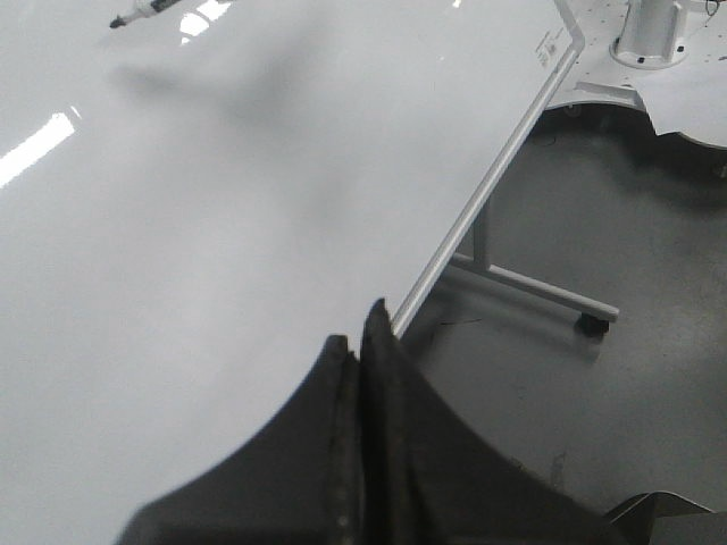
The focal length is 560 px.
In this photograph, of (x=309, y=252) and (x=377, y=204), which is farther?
(x=377, y=204)

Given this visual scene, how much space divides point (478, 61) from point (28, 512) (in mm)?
513

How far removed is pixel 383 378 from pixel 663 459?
1252 mm

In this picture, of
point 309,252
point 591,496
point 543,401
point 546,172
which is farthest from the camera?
point 546,172

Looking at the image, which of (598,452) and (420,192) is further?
(598,452)

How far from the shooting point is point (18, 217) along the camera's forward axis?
318 millimetres

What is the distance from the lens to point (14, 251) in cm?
31.5

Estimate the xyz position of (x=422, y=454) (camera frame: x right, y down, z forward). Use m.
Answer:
(0.008, 0.028, 0.076)

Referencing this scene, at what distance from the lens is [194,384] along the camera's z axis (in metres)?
0.371

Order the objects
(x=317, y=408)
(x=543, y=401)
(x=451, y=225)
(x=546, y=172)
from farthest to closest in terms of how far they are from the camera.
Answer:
(x=546, y=172) > (x=543, y=401) > (x=451, y=225) > (x=317, y=408)

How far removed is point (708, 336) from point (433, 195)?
3.509 ft

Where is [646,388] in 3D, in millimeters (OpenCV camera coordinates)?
(613, 307, 1219)

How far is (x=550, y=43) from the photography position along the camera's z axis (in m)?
0.651

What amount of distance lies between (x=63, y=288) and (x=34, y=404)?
0.216 feet

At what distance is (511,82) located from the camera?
59.5 cm

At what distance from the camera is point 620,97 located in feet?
5.080

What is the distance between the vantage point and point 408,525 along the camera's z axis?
7.0 cm

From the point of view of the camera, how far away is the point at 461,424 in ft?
0.283

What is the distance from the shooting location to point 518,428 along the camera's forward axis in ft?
3.957

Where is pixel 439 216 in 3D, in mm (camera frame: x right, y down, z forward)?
(69, -29, 517)

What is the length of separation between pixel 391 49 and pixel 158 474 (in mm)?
377

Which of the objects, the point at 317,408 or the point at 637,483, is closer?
the point at 317,408

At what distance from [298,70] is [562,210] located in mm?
1281
